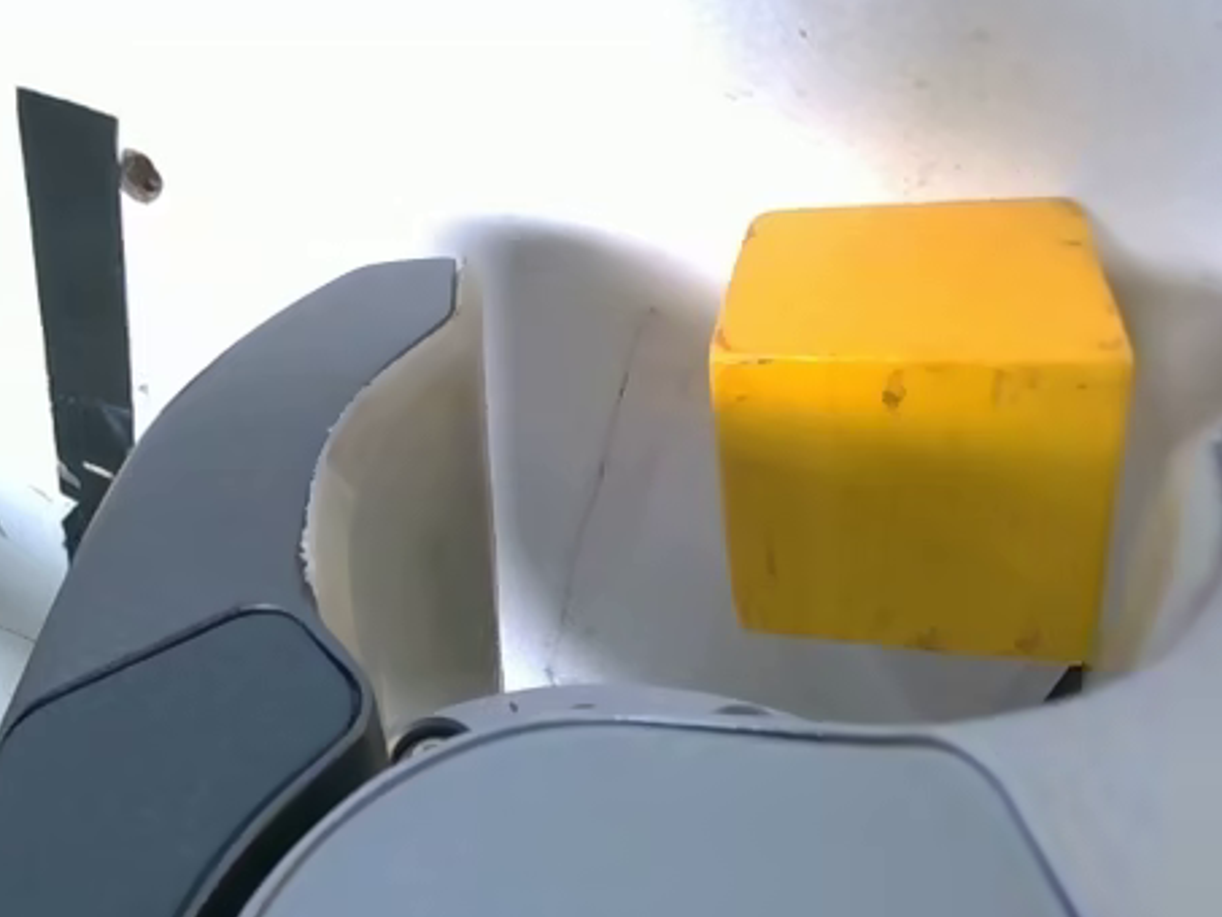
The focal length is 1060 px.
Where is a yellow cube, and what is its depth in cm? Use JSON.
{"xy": [923, 357], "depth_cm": 10.4}
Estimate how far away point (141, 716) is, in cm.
6.8
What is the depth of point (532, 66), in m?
0.146
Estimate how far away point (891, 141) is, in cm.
13.5
